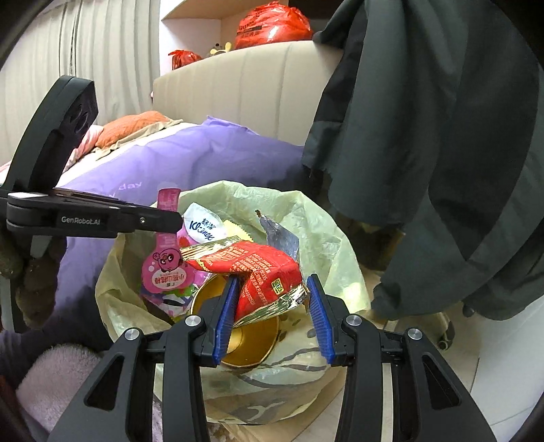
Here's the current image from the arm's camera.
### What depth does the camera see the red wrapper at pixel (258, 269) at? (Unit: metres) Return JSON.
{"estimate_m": 0.106}

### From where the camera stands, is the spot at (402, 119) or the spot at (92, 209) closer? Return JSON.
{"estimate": "spot at (92, 209)"}

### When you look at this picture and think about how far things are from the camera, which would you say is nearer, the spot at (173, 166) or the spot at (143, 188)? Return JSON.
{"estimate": "spot at (143, 188)"}

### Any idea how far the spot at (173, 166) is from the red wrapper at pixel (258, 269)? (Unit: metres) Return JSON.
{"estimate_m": 0.436}

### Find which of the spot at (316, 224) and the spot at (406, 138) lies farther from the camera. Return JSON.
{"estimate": "spot at (406, 138)"}

